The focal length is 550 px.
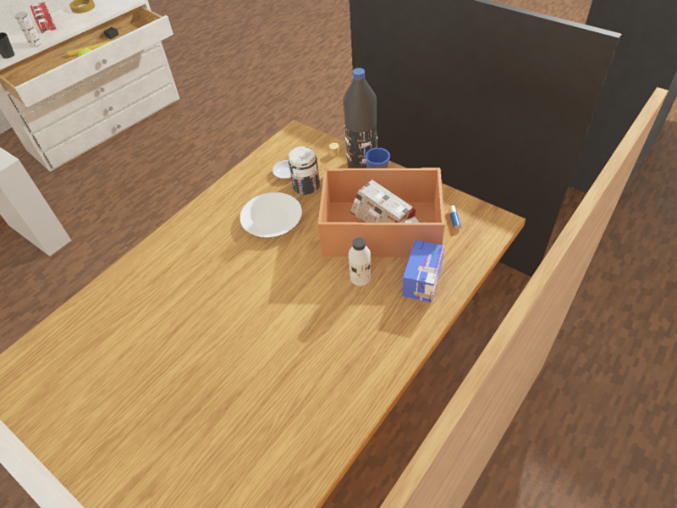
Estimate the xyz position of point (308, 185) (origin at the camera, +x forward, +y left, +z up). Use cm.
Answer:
(152.7, 8.4, 18.9)

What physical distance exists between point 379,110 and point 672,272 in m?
1.253

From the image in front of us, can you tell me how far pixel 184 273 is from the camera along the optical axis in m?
1.400

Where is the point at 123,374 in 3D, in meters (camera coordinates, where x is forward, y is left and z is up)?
(1.221, 0.477, -0.268)

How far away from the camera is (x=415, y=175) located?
1.433m

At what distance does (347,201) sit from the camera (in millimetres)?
1522

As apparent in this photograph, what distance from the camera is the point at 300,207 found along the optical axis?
1493 mm

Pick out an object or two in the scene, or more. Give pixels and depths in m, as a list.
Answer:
- bottle [360, 120]: 1.447 m
- jar [304, 170]: 1.483 m
- plate [271, 214]: 1.510 m

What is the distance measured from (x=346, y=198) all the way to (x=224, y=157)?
1317mm

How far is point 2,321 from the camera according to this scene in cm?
210.6

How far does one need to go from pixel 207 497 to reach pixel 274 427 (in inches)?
6.98

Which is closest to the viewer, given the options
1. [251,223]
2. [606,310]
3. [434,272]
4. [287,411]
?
[287,411]

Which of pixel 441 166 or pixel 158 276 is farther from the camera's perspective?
pixel 441 166

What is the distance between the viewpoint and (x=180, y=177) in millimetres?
2584

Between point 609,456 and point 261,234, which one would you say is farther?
point 609,456

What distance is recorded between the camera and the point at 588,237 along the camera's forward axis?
102.5 centimetres

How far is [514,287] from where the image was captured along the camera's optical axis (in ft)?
6.760

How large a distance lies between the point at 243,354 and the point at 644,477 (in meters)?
1.238
